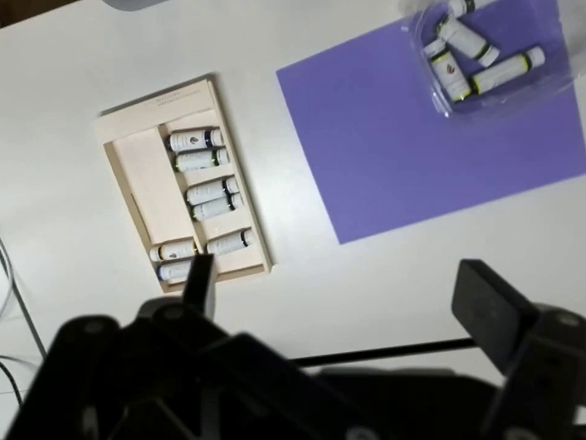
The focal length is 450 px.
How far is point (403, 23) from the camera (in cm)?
54.3
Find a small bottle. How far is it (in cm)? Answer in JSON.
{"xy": [203, 159], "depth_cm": 62.2}
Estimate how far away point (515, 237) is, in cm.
60.8
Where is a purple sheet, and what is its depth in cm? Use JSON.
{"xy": [409, 165], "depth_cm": 59.7}
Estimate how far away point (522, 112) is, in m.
0.554
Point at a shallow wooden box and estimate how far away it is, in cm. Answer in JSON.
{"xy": [132, 130], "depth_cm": 62.6}
